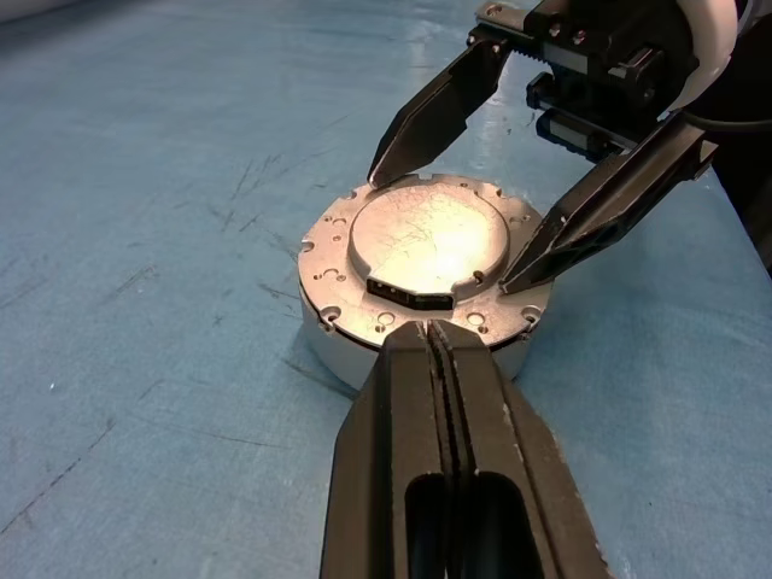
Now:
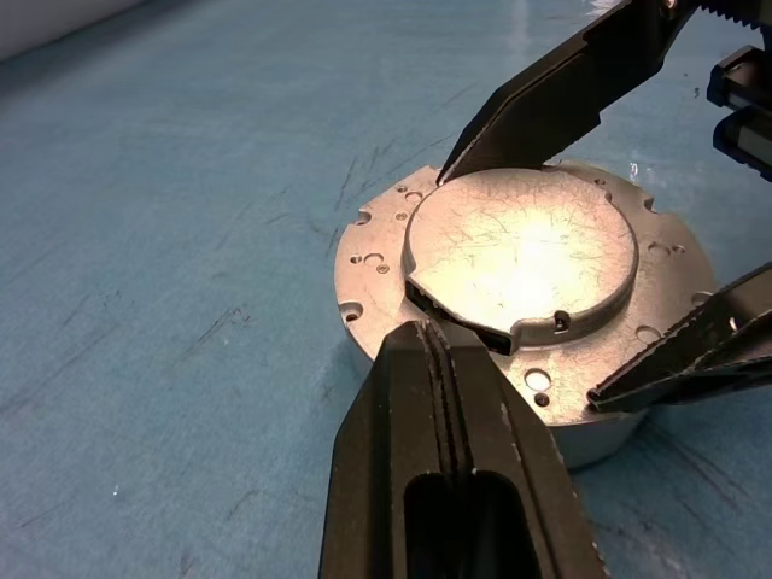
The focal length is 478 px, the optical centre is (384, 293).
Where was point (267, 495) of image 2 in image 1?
[173, 382]
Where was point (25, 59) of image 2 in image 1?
out of view
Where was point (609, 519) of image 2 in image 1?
hidden
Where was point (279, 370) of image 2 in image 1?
[183, 308]
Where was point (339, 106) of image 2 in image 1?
[238, 121]
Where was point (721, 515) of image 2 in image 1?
hidden
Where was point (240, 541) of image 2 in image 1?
[153, 409]
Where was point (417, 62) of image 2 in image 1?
[307, 90]
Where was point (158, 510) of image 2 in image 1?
[90, 396]
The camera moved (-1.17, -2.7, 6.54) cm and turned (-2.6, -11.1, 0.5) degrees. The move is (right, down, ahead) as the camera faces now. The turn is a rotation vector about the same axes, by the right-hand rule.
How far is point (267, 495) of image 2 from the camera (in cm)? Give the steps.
Same point in image 1: (173, 382)
Lens distortion: small
Without the rotation = (173, 382) rotated by (2.6, 11.1, -0.5) degrees = (278, 356)
Parallax in y = 356 - 495 = -139 px
Pixels from centre = 356 - 293 = 63 px
Depth = (focal length * move down - pixels from centre * move ahead) / parallax = (478 * (-2.7) - 63 * 6.54) / (-139) = (-1290.6 - 412.02) / (-139) = -1702.62 / (-139) = 12.2 cm
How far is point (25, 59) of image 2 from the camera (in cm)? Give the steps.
Same point in image 1: out of view, so can't triangulate
Depth by eye ~ 42.7 cm
